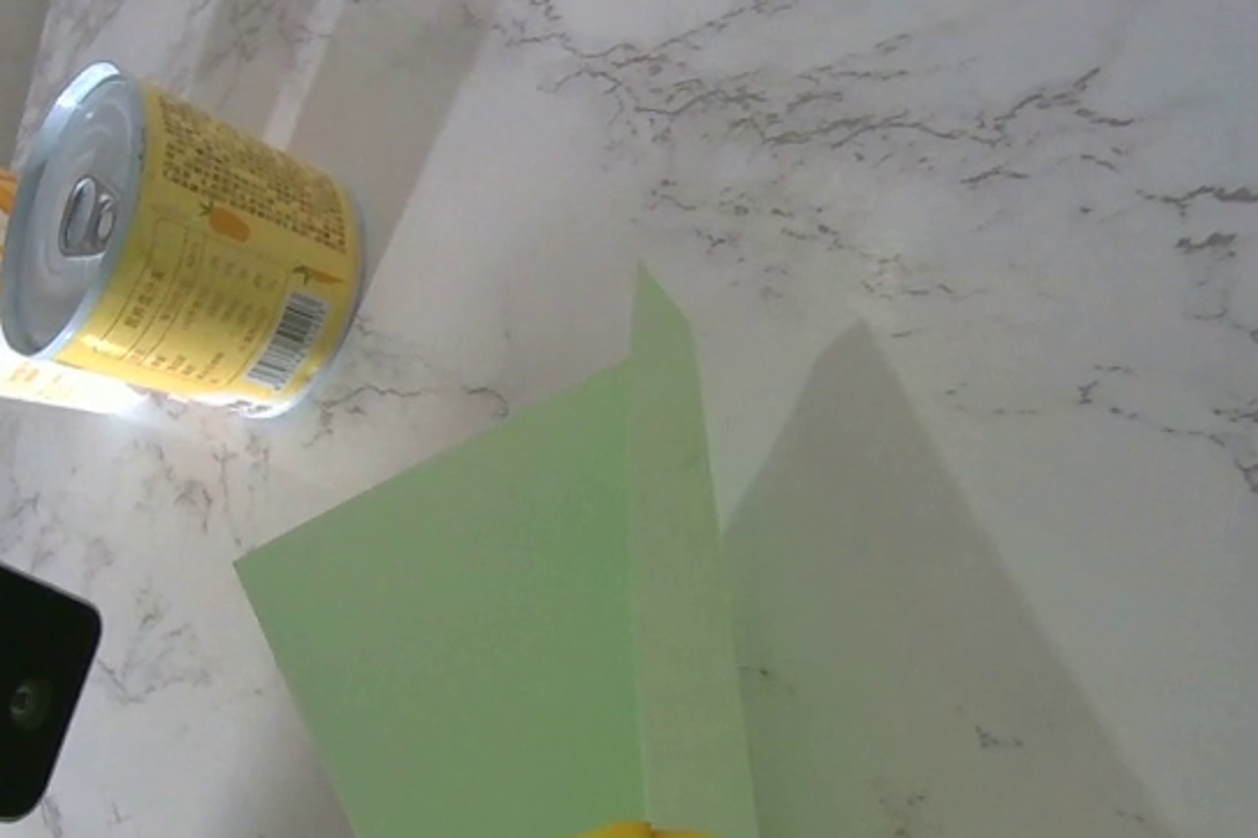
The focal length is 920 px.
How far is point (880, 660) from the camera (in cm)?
14.3
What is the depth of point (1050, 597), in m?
0.129
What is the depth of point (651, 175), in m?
0.190
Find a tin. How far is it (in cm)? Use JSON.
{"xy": [186, 261], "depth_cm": 21.4}
